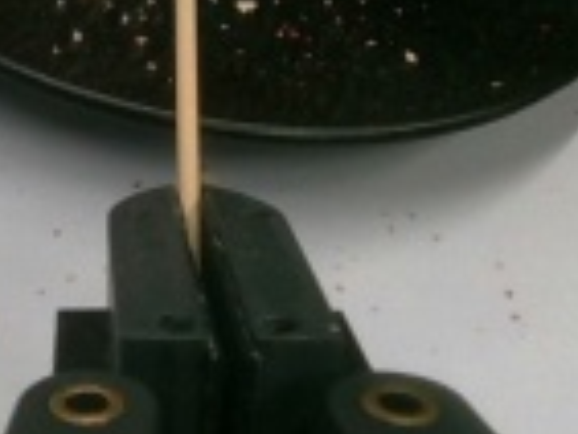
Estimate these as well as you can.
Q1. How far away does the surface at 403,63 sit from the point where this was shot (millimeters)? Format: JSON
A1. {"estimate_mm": 200}

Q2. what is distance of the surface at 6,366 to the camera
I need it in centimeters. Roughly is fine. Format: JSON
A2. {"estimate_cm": 15}

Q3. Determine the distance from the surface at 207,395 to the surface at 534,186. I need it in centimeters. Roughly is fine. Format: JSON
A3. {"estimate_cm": 14}

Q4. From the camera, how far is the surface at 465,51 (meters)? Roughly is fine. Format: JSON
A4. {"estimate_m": 0.21}

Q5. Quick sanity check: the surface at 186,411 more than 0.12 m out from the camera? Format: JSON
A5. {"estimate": false}

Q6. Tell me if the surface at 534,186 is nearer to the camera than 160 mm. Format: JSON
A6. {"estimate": false}

